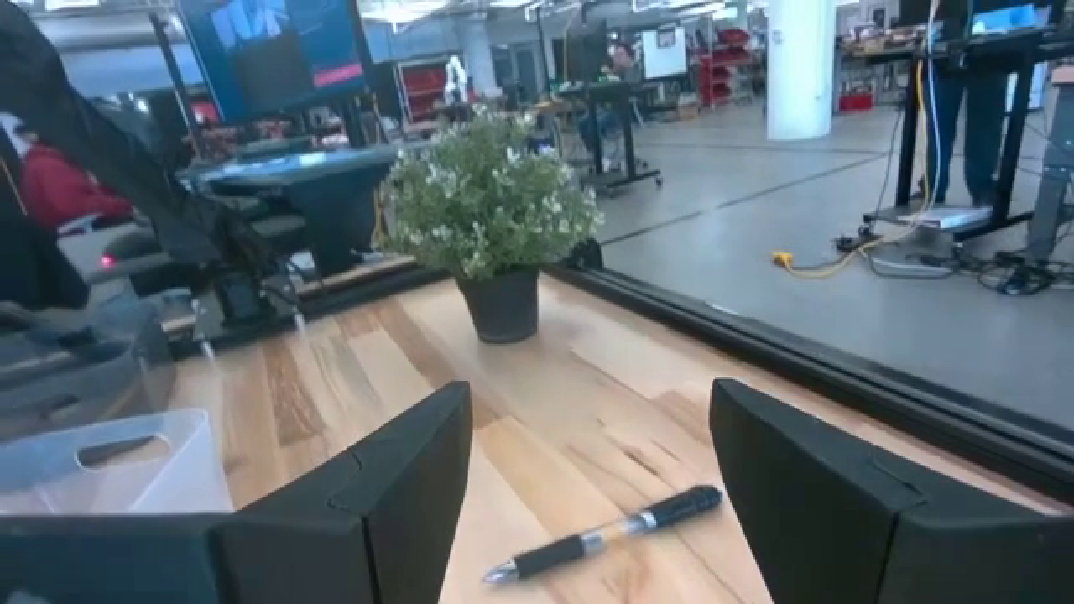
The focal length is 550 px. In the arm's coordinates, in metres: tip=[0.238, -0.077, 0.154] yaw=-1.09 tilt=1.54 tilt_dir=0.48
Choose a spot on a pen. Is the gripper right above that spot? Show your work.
Pen: at (613, 536)
Where the gripper would land: below the picture
Offset right in the picture: about 0.015 m
Offset up in the picture: about 0.134 m
Picture right, in the arm's axes = (cos(yaw), sin(yaw)) = (cos(-1.09), sin(-1.09)) = (0.462, -0.887)
Picture up, in the arm's axes = (-sin(yaw), cos(yaw)) = (0.887, 0.462)
Move = offset right * picture right + offset up * picture up = 0.015 * (0.462, -0.887) + 0.134 * (0.887, 0.462) = (0.126, 0.049) m
New position = tip + move = (0.238, -0.077) + (0.126, 0.049) = (0.364, -0.028) m
Length of the move = sqrt(0.126^2 + 0.049^2) = 0.135 m
Lined up (within 0.02 m)? 0.135 >= 0.02, so no
